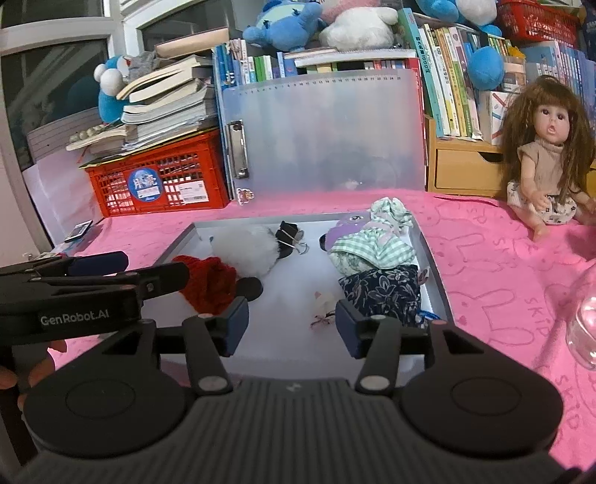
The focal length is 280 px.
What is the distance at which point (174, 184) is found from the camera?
50.9cm

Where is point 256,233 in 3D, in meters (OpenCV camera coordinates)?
(-0.045, -0.005, 0.321)

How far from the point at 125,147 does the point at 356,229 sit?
471mm

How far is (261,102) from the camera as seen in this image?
41.1cm

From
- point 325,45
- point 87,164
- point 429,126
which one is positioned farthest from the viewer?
point 87,164

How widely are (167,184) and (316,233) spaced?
1.146 ft

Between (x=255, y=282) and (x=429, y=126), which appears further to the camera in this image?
(x=429, y=126)

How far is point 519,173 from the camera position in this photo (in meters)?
0.324

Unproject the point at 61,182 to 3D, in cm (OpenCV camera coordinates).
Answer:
(-54.2, -12.7, 46.4)

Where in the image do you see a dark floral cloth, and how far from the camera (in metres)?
[380, 292], 0.215 metres

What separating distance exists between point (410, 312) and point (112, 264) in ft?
0.810

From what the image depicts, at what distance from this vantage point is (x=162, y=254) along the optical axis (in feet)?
1.026

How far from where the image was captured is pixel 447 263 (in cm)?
27.7

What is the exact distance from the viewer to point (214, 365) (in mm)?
63

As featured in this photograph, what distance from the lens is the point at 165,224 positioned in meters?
0.478

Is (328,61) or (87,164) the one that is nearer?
(328,61)

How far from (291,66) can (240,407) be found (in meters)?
0.484

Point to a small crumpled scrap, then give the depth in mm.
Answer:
(323, 307), 247 mm

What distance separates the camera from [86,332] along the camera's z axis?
0.082 metres
